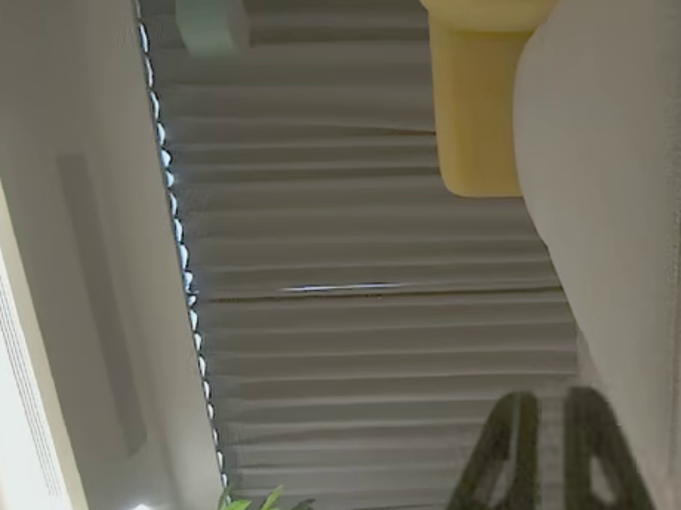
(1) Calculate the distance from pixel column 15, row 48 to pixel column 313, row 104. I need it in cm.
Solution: 122.7
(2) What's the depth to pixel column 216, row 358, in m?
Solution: 4.325
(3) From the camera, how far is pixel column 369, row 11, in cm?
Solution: 374.6
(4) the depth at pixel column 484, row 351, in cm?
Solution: 401.1
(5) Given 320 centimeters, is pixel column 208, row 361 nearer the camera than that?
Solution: No
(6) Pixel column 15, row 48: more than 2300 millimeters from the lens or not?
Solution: Yes
